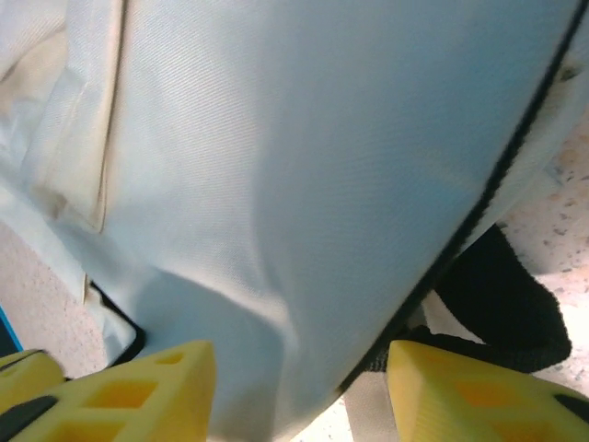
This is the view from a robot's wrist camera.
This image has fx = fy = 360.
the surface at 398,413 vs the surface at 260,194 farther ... the surface at 260,194
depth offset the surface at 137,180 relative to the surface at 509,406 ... 4.6 inches
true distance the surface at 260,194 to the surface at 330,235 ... 1.4 inches
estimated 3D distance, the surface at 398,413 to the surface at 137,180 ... 6.0 inches
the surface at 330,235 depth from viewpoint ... 4.5 inches
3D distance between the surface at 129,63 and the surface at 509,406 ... 6.9 inches
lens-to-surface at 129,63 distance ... 6.1 inches
